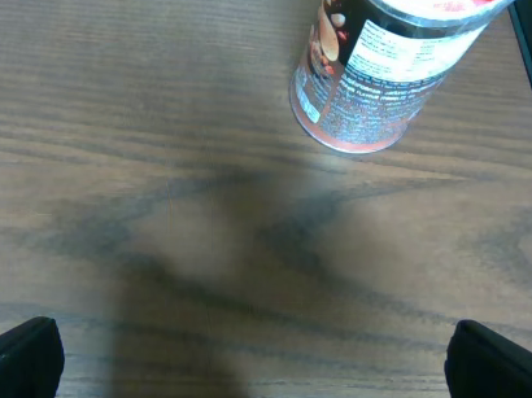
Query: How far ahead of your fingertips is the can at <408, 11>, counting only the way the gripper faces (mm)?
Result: Around 75 mm to go.
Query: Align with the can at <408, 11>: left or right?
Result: Hmm, right.
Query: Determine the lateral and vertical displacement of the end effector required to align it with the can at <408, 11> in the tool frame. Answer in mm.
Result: The gripper should go 51 mm right and 66 mm up.
